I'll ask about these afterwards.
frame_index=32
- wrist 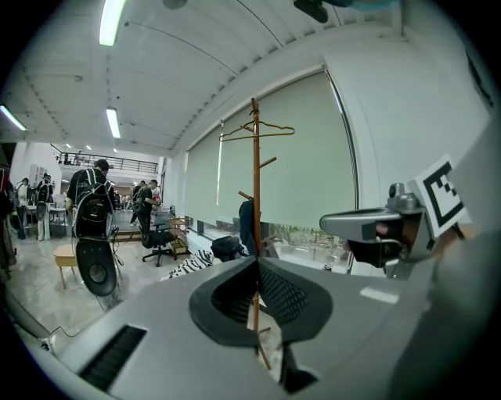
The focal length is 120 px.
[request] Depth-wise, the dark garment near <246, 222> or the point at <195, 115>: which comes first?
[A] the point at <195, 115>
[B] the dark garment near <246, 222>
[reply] B
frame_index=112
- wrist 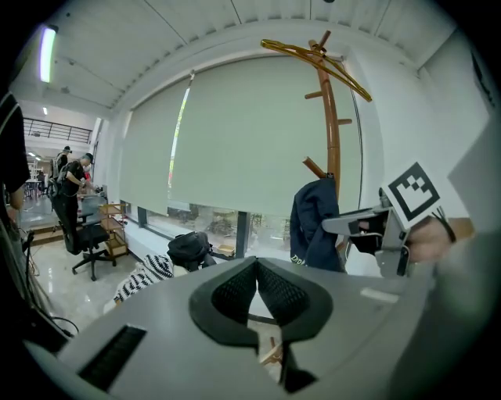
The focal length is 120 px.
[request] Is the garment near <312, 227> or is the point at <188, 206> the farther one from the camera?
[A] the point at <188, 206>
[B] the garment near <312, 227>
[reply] A
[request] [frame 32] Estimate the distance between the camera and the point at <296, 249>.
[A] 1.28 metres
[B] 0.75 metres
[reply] A
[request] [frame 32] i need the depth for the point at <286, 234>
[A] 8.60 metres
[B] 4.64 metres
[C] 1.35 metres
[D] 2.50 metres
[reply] C
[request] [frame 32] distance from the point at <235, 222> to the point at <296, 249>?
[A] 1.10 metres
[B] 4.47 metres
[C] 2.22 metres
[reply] A
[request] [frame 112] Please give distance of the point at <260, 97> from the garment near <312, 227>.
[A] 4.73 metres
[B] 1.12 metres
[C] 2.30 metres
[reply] B
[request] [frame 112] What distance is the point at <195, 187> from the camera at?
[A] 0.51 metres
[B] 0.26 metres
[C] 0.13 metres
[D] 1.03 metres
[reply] D
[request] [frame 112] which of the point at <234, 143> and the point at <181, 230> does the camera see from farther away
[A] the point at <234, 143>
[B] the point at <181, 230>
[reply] B
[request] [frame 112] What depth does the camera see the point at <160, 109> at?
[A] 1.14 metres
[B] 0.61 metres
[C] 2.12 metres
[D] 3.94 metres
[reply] A
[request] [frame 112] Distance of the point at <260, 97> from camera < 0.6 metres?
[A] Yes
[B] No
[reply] B
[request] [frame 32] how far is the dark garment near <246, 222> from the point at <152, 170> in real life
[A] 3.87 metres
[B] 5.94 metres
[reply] B
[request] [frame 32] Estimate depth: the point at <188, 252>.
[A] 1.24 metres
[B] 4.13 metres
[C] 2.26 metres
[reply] C
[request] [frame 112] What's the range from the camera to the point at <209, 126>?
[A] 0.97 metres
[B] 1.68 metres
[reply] A
